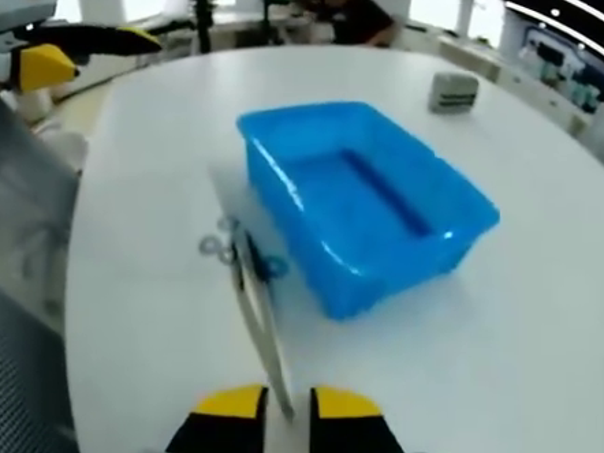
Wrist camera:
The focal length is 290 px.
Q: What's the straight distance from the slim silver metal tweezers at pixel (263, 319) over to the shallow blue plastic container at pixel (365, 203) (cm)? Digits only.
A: 12.2
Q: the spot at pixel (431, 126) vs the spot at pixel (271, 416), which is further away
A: spot at pixel (431, 126)
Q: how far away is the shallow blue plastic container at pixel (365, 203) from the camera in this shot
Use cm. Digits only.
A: 22.3
